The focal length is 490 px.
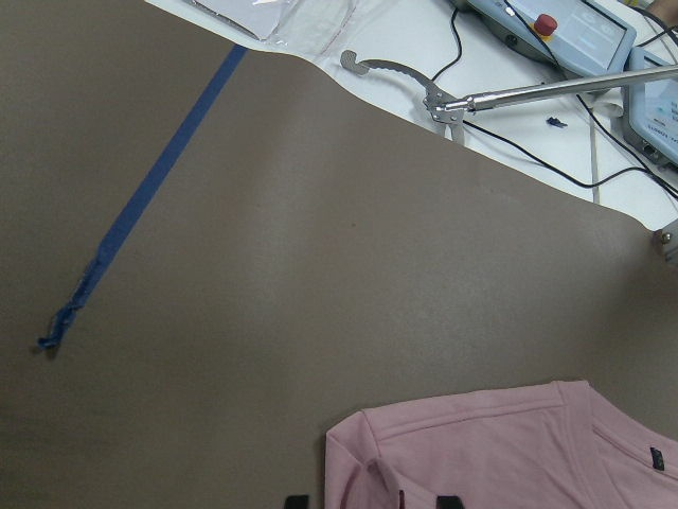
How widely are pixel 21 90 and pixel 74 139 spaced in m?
0.046

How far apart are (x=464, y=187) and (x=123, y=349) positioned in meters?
0.255

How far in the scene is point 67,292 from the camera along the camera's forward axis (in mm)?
241

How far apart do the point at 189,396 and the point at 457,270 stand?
7.24 inches

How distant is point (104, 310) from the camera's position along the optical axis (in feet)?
0.796

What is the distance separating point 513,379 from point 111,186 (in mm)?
260

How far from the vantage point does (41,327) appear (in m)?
0.230

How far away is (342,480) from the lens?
0.238 m

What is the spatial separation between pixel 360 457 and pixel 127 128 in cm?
23.2

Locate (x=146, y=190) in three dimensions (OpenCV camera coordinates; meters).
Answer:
(-0.111, -0.038, 0.283)

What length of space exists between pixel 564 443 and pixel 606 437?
3.3 centimetres

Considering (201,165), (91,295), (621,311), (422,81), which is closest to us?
(91,295)

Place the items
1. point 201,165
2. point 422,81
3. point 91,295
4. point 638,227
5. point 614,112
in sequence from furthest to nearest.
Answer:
point 614,112, point 422,81, point 638,227, point 201,165, point 91,295

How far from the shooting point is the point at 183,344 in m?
0.247

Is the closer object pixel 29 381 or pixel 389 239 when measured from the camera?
pixel 29 381

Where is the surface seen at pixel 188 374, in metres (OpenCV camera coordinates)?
(-0.074, 0.057, 0.240)

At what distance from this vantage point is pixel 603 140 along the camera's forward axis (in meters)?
0.644

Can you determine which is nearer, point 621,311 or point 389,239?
point 389,239

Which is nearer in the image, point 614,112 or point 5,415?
point 5,415

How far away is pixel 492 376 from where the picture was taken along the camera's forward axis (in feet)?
0.966

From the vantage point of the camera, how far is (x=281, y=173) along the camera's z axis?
1.048 feet

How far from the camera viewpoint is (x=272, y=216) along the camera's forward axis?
0.987 ft

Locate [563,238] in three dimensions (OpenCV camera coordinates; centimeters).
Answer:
(16.9, -1.5, 37.4)
